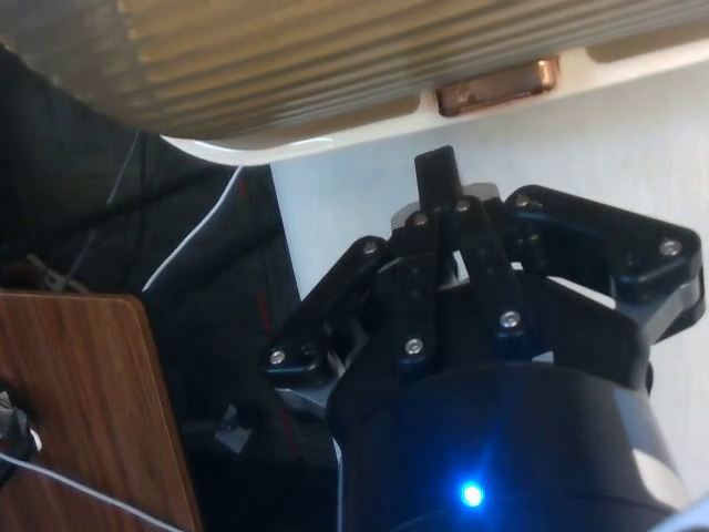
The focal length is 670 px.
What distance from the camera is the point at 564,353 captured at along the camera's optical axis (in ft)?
0.45

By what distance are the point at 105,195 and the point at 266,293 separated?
0.44 meters

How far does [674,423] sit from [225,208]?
1.10 m

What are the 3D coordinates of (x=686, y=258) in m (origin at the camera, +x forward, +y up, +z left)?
(0.149, 0.004, -0.072)

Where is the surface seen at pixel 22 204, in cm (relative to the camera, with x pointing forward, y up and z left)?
(166.7, 18.0, 81.8)

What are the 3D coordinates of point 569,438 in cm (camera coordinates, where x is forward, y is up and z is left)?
(11.3, -2.7, -3.6)

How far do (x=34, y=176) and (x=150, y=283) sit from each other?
73.2 centimetres

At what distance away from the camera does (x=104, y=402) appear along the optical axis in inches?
26.36

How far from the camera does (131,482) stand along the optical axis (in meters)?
0.70

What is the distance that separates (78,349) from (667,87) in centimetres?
55.2

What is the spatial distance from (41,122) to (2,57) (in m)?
0.16

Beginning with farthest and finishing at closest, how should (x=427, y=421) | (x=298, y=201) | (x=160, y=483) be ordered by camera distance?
(x=160, y=483) → (x=298, y=201) → (x=427, y=421)

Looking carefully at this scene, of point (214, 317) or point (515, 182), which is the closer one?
point (515, 182)

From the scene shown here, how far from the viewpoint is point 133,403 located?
654 mm

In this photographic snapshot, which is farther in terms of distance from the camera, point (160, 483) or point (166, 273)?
point (166, 273)

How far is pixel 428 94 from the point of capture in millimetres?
252

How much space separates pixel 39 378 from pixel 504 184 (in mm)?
532

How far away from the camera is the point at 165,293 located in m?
0.66

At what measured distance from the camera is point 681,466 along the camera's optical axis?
0.43 metres

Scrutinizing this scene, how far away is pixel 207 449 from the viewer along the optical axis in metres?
1.75

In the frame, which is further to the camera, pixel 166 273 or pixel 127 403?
pixel 166 273

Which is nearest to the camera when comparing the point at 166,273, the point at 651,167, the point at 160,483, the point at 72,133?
the point at 651,167

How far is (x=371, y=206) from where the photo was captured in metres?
0.44
